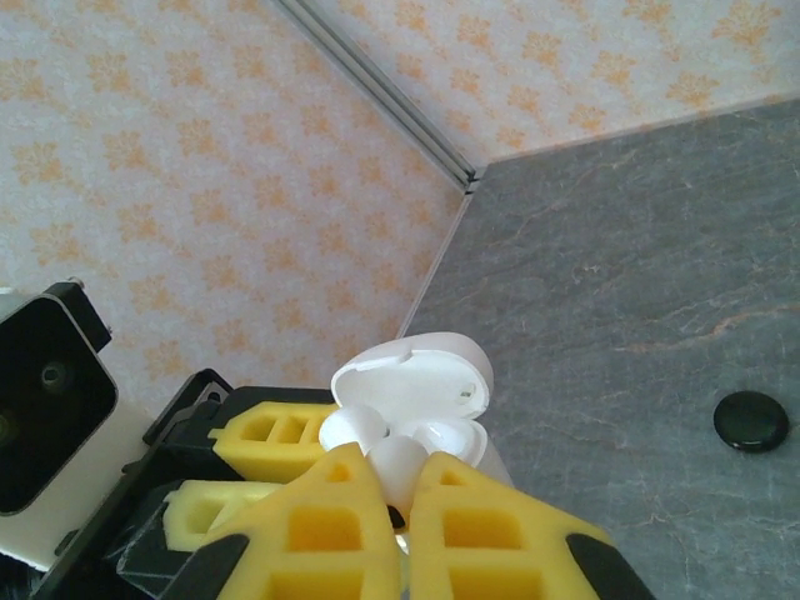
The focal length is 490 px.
the lid seen at (426, 375) vertical misalignment, end effector frame - Up: 0.2 inches
the black disc left-right relation to gripper - Right
the white earbud seen at (359, 424) lateral displacement from the gripper axis - Left: 0.4 inches
side offset from the fingertips to the lid seen at (426, 375) - Right: 0.2 inches
the black disc ahead of fingertips along the approach axis - 9.0 inches
